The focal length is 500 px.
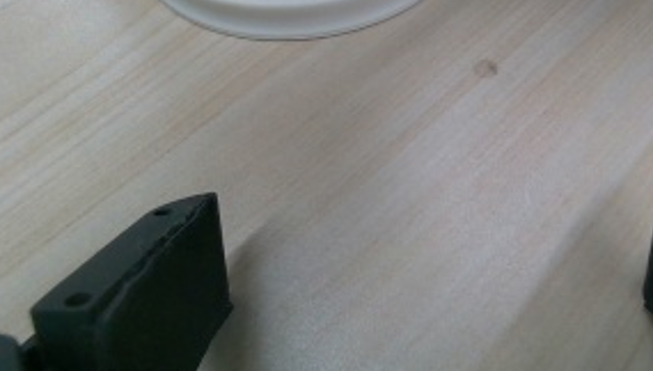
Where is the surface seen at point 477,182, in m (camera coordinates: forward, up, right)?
(0.116, 0.001, 0.036)

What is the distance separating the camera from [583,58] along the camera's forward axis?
0.424ft

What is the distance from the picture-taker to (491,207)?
11.2cm

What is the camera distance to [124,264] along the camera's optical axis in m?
0.068

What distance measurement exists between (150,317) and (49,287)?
59 millimetres

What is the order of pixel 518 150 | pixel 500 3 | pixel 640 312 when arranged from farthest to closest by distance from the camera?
pixel 500 3, pixel 518 150, pixel 640 312

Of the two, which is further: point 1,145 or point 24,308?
point 1,145

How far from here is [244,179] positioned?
12.3 centimetres

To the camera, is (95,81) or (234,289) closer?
(234,289)

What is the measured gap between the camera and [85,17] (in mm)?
152

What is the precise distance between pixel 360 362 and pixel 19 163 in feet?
0.316

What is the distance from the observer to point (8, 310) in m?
0.114

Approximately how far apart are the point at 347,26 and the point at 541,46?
0.179 ft

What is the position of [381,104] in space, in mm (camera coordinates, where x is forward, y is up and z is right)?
(129, 21, 15)

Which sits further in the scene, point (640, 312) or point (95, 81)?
point (95, 81)

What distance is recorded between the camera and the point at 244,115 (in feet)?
0.431

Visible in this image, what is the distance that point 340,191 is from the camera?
0.389 ft

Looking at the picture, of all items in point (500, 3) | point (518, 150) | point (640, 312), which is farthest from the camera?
point (500, 3)

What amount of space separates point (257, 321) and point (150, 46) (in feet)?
0.278

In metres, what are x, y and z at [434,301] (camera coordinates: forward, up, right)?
(0.104, -0.025, 0.023)

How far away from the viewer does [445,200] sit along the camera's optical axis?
0.376 feet

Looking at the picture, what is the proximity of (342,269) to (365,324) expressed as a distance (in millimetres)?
13

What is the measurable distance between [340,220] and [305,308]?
0.021 m
